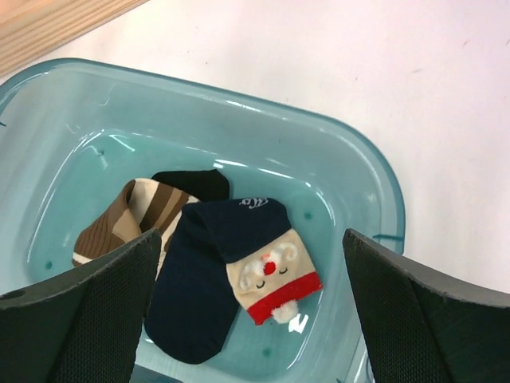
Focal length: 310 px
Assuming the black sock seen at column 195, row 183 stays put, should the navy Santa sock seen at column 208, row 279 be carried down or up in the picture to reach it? up
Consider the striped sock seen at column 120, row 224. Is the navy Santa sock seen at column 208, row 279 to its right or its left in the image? right
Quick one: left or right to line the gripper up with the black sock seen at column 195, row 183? left
